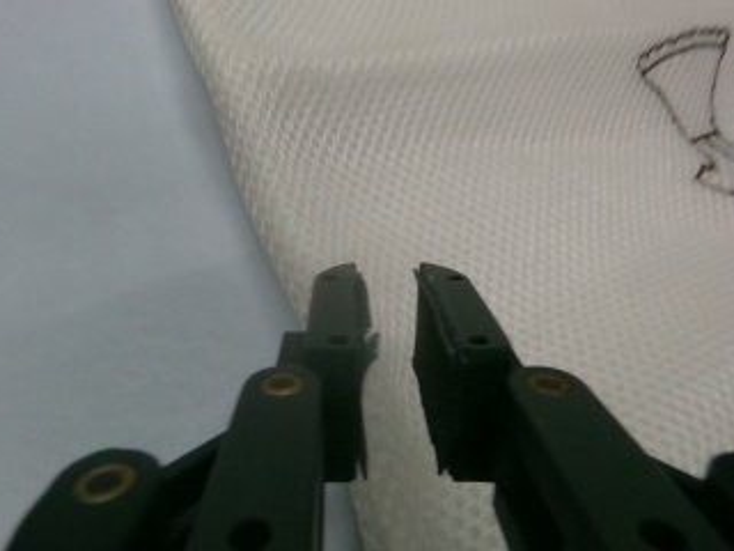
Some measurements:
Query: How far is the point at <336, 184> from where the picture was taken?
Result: Roughly 15.0 cm.
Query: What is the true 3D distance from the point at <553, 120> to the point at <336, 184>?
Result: Roughly 9.8 cm.
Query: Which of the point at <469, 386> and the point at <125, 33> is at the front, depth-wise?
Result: The point at <469, 386>.
